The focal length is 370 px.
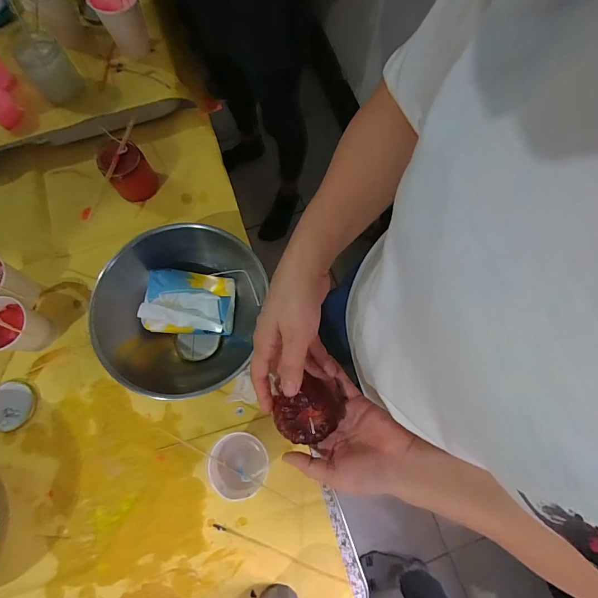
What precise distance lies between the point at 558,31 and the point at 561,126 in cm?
4.0

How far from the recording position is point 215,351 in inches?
21.80

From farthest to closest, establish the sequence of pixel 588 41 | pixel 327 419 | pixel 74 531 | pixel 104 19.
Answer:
pixel 104 19
pixel 74 531
pixel 327 419
pixel 588 41

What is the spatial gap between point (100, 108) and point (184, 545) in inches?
26.49

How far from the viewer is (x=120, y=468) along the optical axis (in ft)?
1.680

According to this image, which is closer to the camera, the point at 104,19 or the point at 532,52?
the point at 532,52

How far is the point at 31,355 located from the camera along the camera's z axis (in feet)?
1.787

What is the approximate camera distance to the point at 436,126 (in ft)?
0.669

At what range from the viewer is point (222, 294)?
1.741ft

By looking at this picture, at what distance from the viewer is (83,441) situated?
520 mm

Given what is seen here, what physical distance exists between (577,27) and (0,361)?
0.705 meters

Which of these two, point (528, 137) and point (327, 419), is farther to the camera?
point (327, 419)

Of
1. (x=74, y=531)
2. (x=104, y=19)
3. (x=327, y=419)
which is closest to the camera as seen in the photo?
(x=327, y=419)

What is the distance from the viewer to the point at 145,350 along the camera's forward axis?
549 mm

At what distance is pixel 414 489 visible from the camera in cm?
34.1

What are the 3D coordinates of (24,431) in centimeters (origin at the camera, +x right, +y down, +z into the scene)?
(-38.9, 18.7, 52.0)

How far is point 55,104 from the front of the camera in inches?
23.10

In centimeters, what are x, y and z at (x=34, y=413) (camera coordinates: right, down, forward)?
(-38.0, 16.4, 52.8)

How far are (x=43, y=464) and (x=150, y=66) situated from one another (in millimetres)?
637

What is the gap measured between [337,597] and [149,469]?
301mm

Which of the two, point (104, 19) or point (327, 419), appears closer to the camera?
point (327, 419)

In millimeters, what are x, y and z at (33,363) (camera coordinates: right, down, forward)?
(-393, 96, 545)

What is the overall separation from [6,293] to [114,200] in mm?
210
